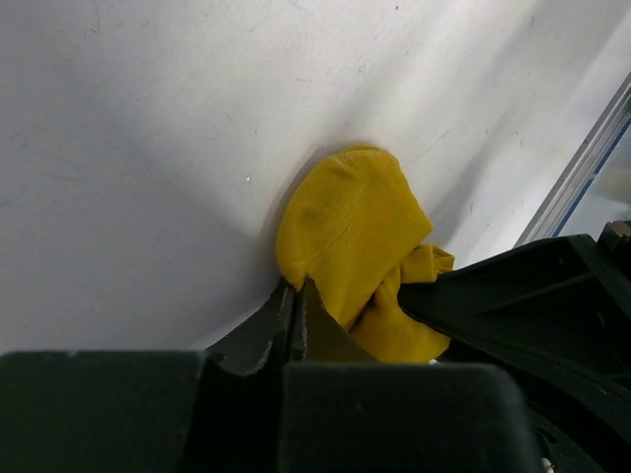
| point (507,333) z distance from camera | 15.5 centimetres |
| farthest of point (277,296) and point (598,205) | point (598,205) |
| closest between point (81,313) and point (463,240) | point (81,313) |
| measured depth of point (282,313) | 10.4 centimetres |
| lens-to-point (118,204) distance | 9.7 centimetres |
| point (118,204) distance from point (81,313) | 3.2 centimetres |
